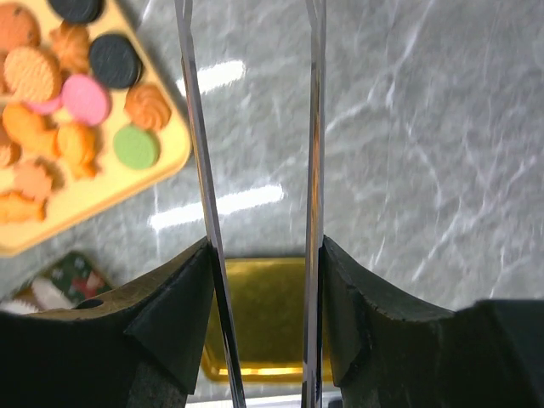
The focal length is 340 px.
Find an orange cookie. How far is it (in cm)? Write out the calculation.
Pixel: (32, 76)
Endpoints: (33, 48), (33, 102)
Apparent span = 102 − 48 = 54 px
True span ≈ 4.7 cm
Distance from the camera = focal length × true span / apparent span = 340 × 4.7 / 54 = 29.6 cm
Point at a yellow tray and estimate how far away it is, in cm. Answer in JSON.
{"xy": [82, 199], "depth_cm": 35.7}
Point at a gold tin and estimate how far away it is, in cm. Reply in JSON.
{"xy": [267, 285], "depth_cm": 36.8}
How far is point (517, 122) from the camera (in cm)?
27.0
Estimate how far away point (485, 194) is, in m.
0.296
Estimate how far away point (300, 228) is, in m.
0.335
